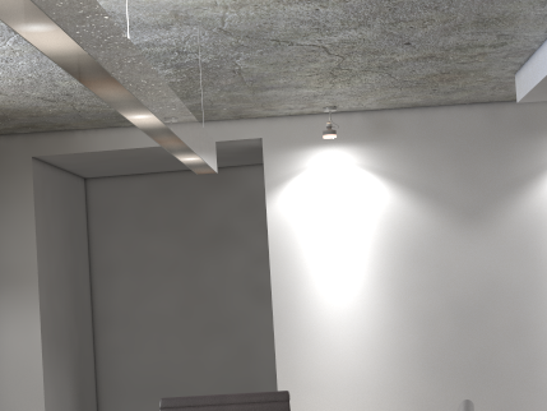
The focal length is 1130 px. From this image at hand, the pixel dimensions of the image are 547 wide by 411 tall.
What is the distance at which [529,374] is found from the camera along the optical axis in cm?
616

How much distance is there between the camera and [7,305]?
6.33m

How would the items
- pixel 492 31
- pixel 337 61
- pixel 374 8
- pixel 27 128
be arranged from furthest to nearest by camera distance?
pixel 27 128
pixel 337 61
pixel 492 31
pixel 374 8

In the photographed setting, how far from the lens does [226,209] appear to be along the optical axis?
7673mm

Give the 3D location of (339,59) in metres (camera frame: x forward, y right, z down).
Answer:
(4.78, 0.28, -0.62)

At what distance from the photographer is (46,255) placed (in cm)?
655

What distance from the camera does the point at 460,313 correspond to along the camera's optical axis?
6195mm

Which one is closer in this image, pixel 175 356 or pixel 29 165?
pixel 29 165

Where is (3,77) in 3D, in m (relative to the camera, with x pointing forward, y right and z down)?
(4.75, -1.12, -0.53)

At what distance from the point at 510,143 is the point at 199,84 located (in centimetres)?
197

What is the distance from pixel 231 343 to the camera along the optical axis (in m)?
7.61

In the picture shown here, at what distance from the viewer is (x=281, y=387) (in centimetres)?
622

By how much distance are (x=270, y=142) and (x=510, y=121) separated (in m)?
1.34

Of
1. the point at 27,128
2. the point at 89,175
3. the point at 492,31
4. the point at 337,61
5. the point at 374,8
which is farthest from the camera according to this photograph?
the point at 89,175

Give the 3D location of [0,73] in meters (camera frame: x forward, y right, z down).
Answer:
(4.66, -1.11, -0.54)

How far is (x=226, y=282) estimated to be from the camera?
7.64m

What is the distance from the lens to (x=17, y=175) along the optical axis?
6370 millimetres

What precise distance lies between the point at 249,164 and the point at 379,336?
189 cm

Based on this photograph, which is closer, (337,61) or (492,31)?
(492,31)

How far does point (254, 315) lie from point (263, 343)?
198 millimetres

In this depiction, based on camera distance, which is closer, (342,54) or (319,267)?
(342,54)

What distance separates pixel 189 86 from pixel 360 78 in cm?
79

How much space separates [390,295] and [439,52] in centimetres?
185
